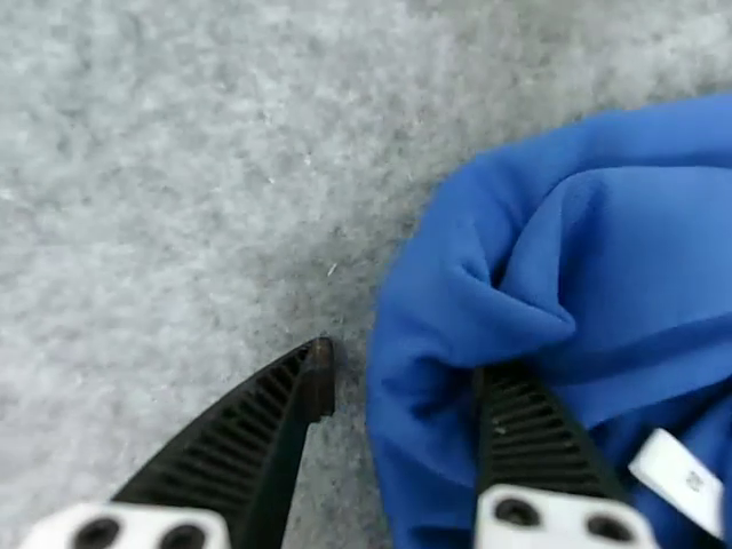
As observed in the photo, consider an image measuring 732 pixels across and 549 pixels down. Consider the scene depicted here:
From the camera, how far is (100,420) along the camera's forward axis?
13.5 cm

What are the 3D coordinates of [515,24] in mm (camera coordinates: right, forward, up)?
(40, 129, 60)

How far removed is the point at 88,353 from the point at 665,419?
140 mm

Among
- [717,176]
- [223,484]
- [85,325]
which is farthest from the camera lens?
[85,325]

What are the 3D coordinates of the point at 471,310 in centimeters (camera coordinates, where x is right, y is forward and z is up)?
(2.5, 11.0, -0.9)

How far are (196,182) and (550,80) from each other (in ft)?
0.303

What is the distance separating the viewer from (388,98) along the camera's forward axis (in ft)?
0.425

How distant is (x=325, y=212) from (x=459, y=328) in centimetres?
4.6

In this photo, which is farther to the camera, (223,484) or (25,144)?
(25,144)

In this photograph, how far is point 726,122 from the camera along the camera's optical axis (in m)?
0.112

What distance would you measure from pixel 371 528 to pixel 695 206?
0.114 meters

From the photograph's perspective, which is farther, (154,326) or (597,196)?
(154,326)

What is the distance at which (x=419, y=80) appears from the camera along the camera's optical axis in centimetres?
13.0

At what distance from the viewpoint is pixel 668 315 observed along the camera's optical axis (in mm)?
109

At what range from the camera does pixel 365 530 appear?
145mm

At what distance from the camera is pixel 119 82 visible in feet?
0.409

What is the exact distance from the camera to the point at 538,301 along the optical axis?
4.33 inches

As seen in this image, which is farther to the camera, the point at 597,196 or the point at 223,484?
the point at 597,196

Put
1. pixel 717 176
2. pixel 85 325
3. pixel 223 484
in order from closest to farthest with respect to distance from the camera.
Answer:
1. pixel 223 484
2. pixel 717 176
3. pixel 85 325

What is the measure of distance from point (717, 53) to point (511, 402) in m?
0.108

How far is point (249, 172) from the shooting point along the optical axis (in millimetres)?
130

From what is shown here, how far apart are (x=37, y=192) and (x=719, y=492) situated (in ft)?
0.568

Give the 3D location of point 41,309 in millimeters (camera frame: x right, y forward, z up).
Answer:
(-78, 130, -10)
